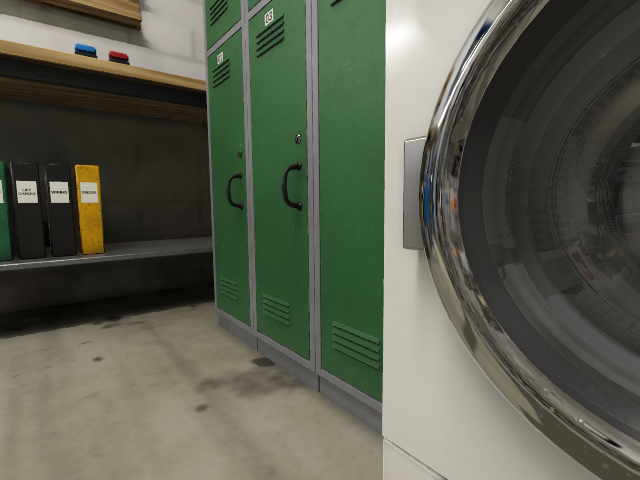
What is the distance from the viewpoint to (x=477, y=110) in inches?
12.14

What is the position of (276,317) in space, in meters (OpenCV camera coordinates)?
(-0.113, 0.202, 0.931)

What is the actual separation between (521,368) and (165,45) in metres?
2.035

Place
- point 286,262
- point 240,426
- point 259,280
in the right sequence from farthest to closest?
point 259,280, point 286,262, point 240,426

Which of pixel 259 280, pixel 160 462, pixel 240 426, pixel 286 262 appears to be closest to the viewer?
pixel 160 462

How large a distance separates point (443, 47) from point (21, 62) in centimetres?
125.5

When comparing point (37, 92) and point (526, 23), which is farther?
point (37, 92)

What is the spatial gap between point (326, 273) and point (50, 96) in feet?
4.586

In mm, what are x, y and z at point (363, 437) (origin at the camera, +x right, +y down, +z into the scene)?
(81, 367, 665)

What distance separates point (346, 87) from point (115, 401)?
82.7cm

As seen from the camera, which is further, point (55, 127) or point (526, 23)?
point (55, 127)

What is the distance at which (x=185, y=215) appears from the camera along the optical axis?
6.167 ft

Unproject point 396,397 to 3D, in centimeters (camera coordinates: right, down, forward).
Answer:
(9.8, 20.2, 46.0)

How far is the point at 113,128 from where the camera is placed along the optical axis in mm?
1652

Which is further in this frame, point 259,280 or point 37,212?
point 37,212

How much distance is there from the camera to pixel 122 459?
0.614 m

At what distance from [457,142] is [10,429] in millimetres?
940

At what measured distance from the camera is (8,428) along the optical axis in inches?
27.66

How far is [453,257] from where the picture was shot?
0.331 metres

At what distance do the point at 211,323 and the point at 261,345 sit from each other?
35.9 cm

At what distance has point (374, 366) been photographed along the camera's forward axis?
0.654 m

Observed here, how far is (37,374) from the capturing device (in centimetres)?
92.7

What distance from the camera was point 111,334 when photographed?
3.968 ft
